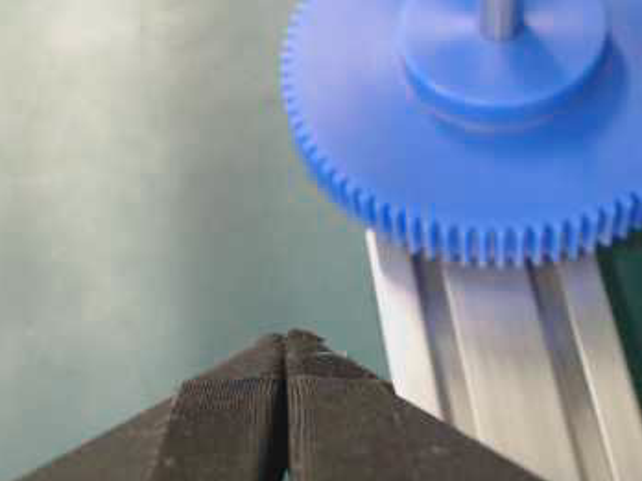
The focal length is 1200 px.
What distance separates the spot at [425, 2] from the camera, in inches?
12.7
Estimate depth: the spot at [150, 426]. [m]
0.119
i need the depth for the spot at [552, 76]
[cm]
30.5
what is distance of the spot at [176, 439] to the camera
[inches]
4.5
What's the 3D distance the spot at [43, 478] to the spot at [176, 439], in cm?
1.5
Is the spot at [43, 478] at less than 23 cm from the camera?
Yes.
